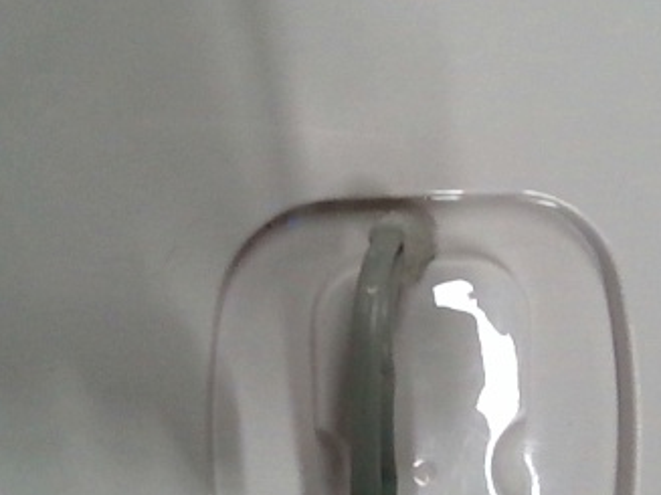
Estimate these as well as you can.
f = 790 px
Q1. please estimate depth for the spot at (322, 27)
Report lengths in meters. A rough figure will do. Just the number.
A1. 0.17

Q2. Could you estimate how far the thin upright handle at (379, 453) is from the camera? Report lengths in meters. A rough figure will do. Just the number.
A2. 0.17

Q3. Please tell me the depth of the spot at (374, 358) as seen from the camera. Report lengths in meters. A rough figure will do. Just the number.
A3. 0.17

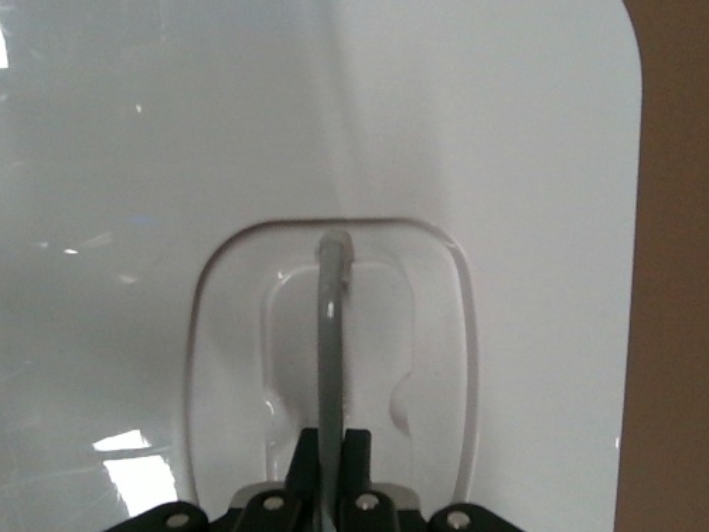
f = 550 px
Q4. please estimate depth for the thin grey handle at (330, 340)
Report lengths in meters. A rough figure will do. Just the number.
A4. 0.14

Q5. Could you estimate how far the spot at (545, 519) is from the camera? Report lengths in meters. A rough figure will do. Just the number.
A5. 0.20

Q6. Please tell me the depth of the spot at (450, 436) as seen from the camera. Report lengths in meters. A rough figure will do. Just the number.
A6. 0.18

